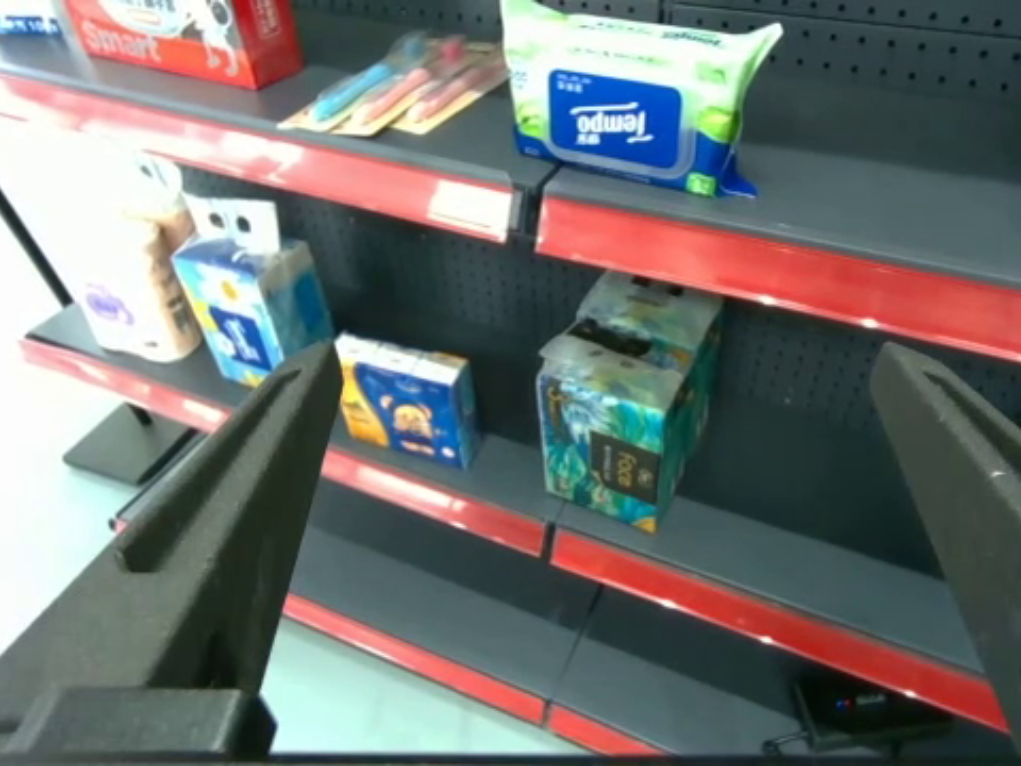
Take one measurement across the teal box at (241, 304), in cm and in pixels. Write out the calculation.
Actual size ≈ 14.5 cm
Opposite edges: (200, 323), (315, 273)
Size in the image = √((315 − 200)² + (323 − 273)²) = 125 px
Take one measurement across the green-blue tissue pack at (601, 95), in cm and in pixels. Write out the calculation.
Actual size ≈ 15.7 cm
Opposite edges: (511, 87), (740, 109)
Size in the image = √((740 − 511)² + (109 − 87)²) = 230 px
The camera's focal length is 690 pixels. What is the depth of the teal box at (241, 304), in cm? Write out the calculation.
Depth = focal length × actual size / size in the image = 690 × 14.5 / 125 = 80.0 cm
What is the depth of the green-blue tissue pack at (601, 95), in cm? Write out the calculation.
Depth = focal length × actual size / size in the image = 690 × 15.7 / 230 = 47.1 cm
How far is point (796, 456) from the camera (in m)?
0.785
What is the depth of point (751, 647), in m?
0.967
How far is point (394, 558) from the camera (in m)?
1.041
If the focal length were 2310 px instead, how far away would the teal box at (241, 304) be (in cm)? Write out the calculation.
Depth = focal length × actual size / size in the image = 2310 × 14.5 / 125 = 268.0 cm
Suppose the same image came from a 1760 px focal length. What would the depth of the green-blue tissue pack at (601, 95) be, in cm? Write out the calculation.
Depth = focal length × actual size / size in the image = 1760 × 15.7 / 230 = 120.1 cm
